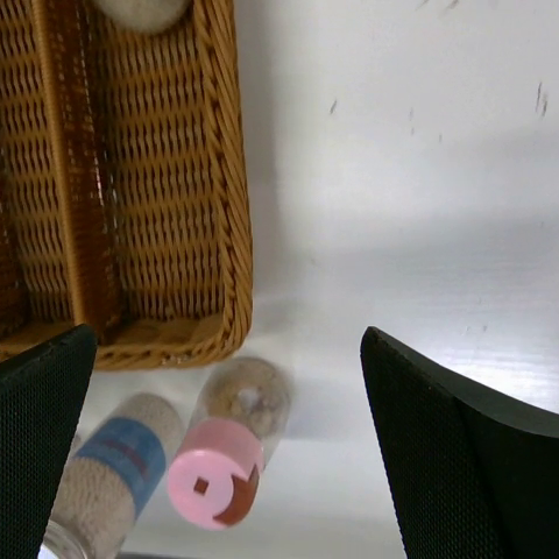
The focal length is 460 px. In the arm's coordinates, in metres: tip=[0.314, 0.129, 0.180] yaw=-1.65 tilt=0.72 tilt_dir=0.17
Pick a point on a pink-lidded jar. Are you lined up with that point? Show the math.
Pink-lidded jar: pixel (232, 398)
Spot straight below the gripper: (289, 263)
Error right in the picture ≈ -0.039 m
Error up in the picture ≈ -0.098 m
Picture right, in the arm's axes = (cos(yaw), sin(yaw)) = (cos(-1.65), sin(-1.65)) = (-0.079, -0.997)
Picture up, in the arm's axes = (-sin(yaw), cos(yaw)) = (0.997, -0.079)
Move = error right × picture right + error up × picture up = -0.039 × (-0.079, -0.997) + (-0.098) × (0.997, -0.079) = (-0.095, 0.047) m
Target = tip + move = (0.314, 0.129) + (-0.095, 0.047) = (0.219, 0.176) m
Distance to move = √((-0.095)² + 0.047²) = 0.106 m
Lined up (within 0.02 m)? 0.106 ≥ 0.02, so no
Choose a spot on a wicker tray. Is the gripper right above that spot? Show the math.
Wicker tray: pixel (87, 113)
Spot straight below the gripper: (289, 263)
Error right in the picture ≈ -0.128 m
Error up in the picture ≈ 0.097 m
Picture right, in the arm's axes = (cos(yaw), sin(yaw)) = (cos(-1.65), sin(-1.65)) = (-0.079, -0.997)
Picture up, in the arm's axes = (-sin(yaw), cos(yaw)) = (0.997, -0.079)
Move = error right × picture right + error up × picture up = -0.128 × (-0.079, -0.997) + 0.097 × (0.997, -0.079) = (0.107, 0.120) m
Target = tip + move = (0.314, 0.129) + (0.107, 0.120) = (0.421, 0.249) m
Distance to move = √(0.107² + 0.120²) = 0.161 m
Lined up (within 0.02 m)? 0.161 ≥ 0.02, so no
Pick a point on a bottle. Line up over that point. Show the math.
Bottle: pixel (111, 478)
Spot straight below the gripper: (289, 263)
Error right in the picture ≈ -0.090 m
Error up in the picture ≈ -0.114 m
Picture right, in the arm's axes = (cos(yaw), sin(yaw)) = (cos(-1.65), sin(-1.65)) = (-0.079, -0.997)
Picture up, in the arm's axes = (-sin(yaw), cos(yaw)) = (0.997, -0.079)
Move = error right × picture right + error up × picture up = -0.090 × (-0.079, -0.997) + (-0.114) × (0.997, -0.079) = (-0.107, 0.099) m
Target = tip + move = (0.314, 0.129) + (-0.107, 0.099) = (0.207, 0.228) m
Distance to move = √((-0.107)² + 0.099²) = 0.146 m
Lined up already (within 0.02 m)? 0.146 ≥ 0.02, so no
